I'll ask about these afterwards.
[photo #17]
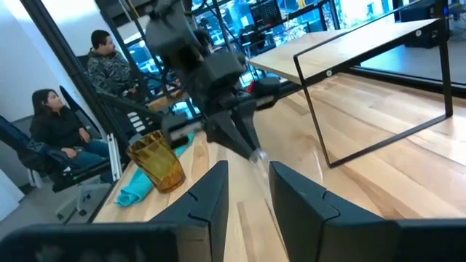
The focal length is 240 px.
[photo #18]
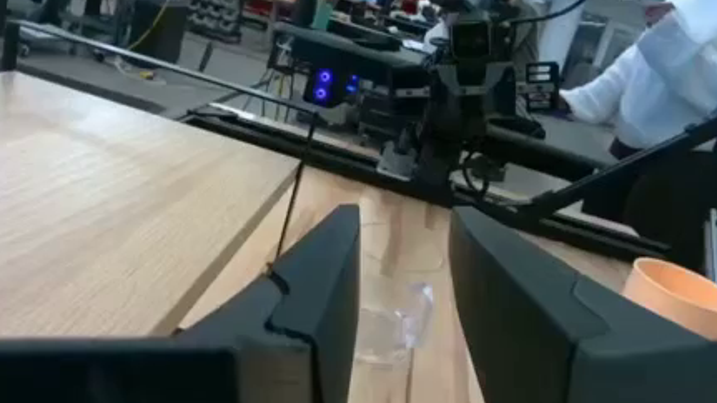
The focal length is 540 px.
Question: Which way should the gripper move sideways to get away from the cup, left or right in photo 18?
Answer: Left

